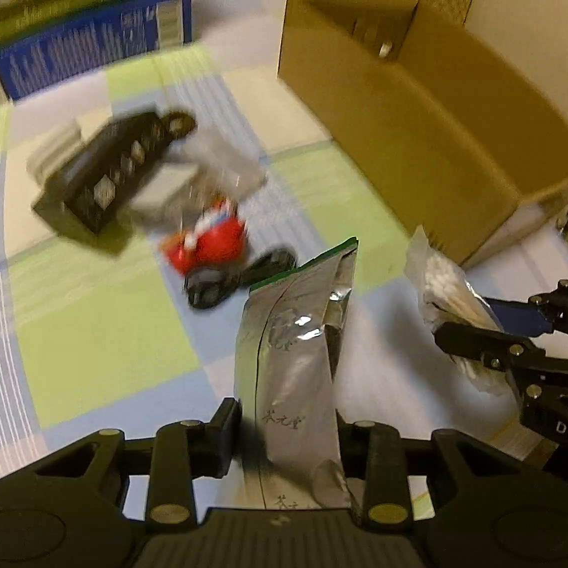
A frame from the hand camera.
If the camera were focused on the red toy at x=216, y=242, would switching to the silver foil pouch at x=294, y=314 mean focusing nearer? yes
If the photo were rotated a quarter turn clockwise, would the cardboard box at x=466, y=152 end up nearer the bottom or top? bottom
